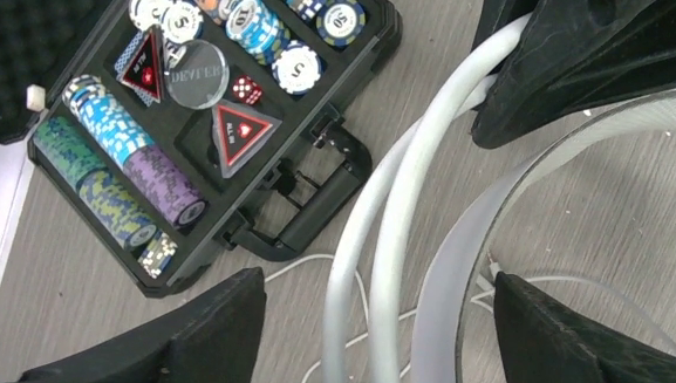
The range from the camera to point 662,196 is 0.37 m.
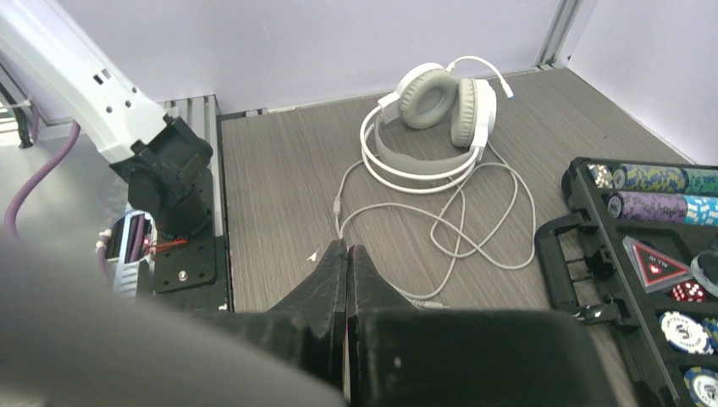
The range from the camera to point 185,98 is 0.68 m.
